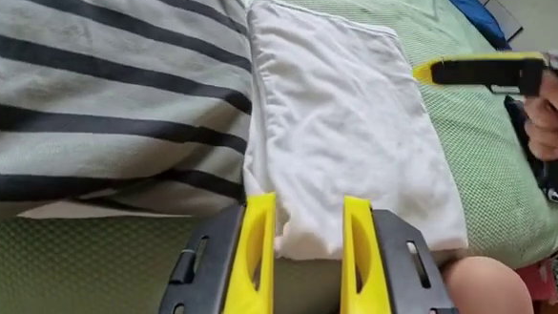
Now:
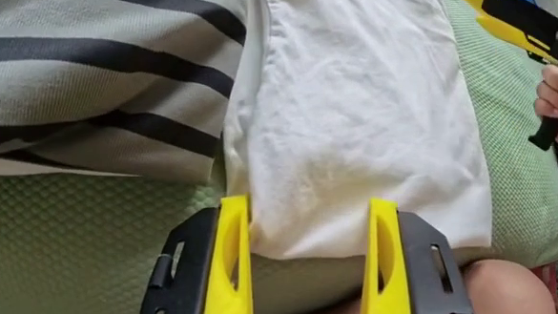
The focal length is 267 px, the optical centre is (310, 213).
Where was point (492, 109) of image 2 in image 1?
[456, 132]
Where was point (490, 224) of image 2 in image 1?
[465, 229]
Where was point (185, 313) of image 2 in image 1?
moved
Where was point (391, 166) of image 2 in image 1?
[370, 189]
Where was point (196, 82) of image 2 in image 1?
[223, 146]
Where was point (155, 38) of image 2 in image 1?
[196, 118]
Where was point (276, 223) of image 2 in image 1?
[287, 244]
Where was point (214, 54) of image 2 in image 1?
[233, 125]
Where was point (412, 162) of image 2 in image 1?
[387, 185]
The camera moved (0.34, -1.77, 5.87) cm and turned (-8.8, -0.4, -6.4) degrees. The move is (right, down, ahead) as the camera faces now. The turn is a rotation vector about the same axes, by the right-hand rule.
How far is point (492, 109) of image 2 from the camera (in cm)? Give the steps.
Same point in image 1: (456, 132)
Lens distortion: too large to triangulate
Depth: about 32.0 cm
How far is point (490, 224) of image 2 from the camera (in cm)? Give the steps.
Same point in image 1: (465, 229)
Lens distortion: too large to triangulate
Depth: about 26.8 cm
